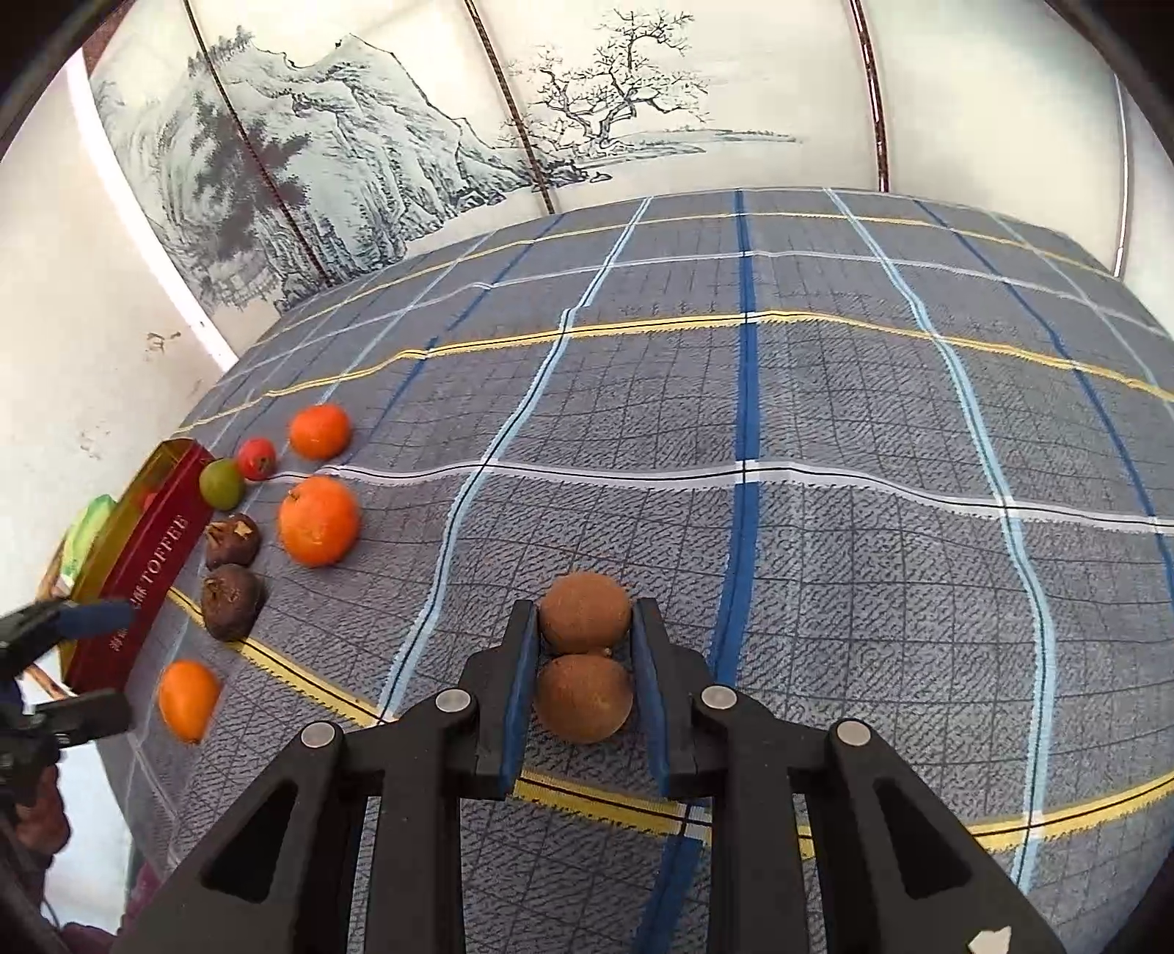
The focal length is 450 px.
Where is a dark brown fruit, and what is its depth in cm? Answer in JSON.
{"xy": [585, 614], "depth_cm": 11.3}
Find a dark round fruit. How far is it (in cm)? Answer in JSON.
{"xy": [234, 538], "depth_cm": 19.7}
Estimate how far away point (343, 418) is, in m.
0.24
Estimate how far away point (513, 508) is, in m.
0.17
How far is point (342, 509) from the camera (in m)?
0.17
